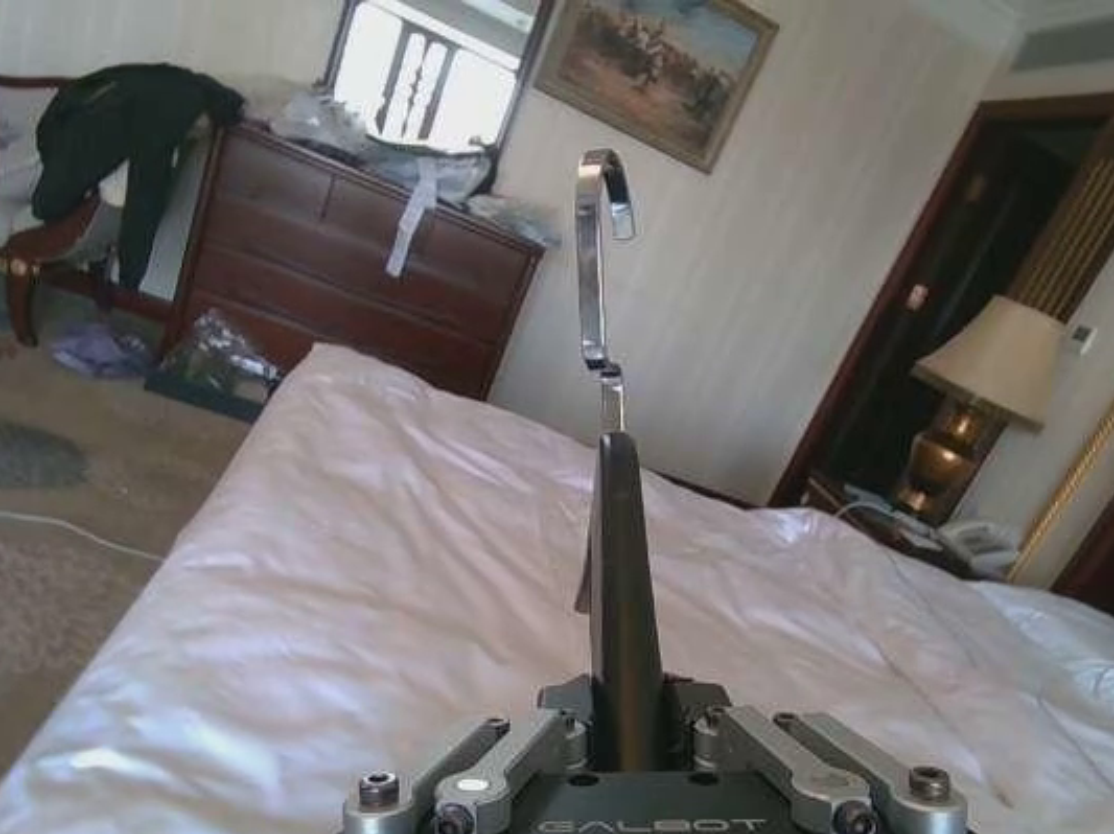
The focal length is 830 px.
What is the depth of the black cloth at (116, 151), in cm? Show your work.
Actual span ≈ 42.1 cm
Endpoints: (46, 109), (170, 183)
Span in pixels = sqrt((170 - 46)^2 + (183 - 109)^2) = 144 px
Distance = focal length * actual span / span in pixels = 830 * 42.1 / 144 = 242.7 cm
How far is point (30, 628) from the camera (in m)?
1.517
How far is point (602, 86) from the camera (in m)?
3.289
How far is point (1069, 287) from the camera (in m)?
2.737
